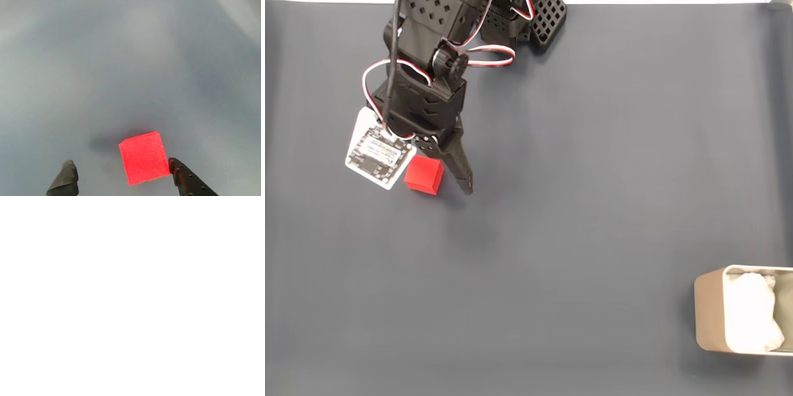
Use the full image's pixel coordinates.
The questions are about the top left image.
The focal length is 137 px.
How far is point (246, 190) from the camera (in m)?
0.163
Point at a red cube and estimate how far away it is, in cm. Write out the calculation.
Position in the image: (144, 156)
Edge pixels: (123, 163), (164, 152)
Span in the image = sqrt((164 - 123)^2 + (163 - 152)^2) = 42 px
Actual span ≈ 3.8 cm
Depth = focal length * actual span / span in the image = 137 * 3.8 / 42 = 12.4 cm
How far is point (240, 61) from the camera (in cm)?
17.4
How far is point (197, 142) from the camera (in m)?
0.164
